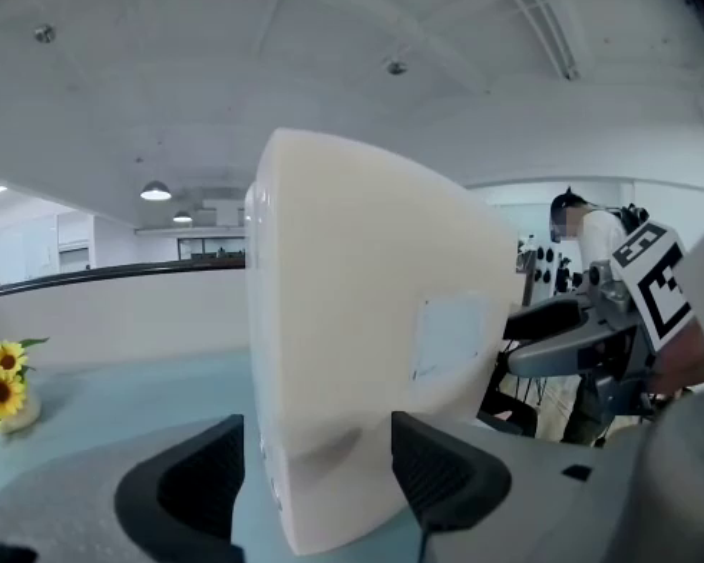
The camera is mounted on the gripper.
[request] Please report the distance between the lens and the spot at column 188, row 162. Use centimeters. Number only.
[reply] 353
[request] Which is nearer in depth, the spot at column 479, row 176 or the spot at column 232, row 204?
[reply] spot at column 479, row 176
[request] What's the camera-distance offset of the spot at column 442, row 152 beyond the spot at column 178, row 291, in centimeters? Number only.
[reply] 268
